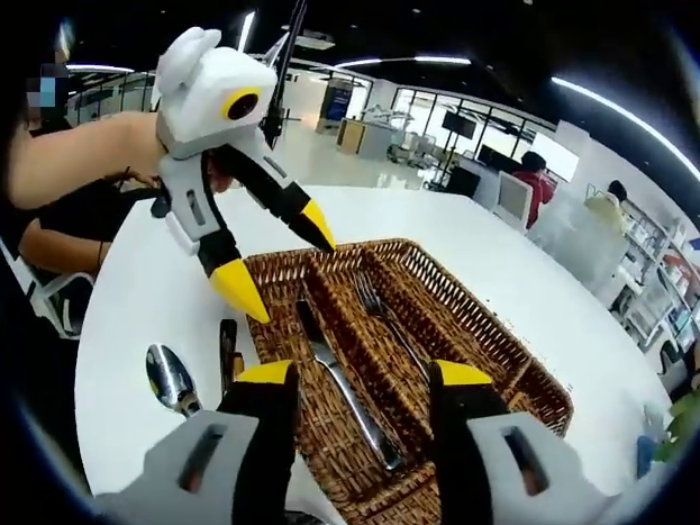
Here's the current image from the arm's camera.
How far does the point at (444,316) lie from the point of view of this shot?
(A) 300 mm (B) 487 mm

A

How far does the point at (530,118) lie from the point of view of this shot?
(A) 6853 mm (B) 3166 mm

B

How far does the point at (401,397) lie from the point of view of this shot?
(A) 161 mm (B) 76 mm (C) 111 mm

A

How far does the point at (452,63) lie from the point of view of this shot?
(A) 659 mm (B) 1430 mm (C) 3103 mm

C

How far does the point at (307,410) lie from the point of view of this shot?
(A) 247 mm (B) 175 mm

B

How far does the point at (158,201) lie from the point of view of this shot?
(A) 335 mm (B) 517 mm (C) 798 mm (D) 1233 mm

A

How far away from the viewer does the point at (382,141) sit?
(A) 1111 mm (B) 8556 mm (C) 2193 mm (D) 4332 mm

D

